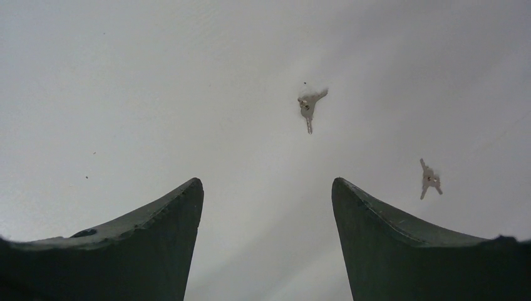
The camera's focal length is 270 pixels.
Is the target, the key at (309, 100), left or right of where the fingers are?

Right

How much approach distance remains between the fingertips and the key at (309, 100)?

13.9 centimeters

